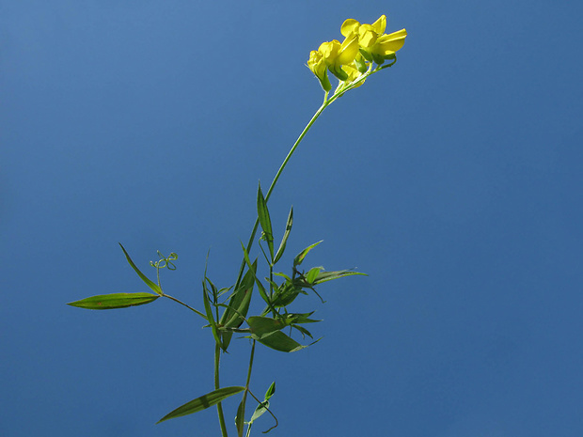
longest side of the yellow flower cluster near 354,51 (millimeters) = 33
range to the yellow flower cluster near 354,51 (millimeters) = 255
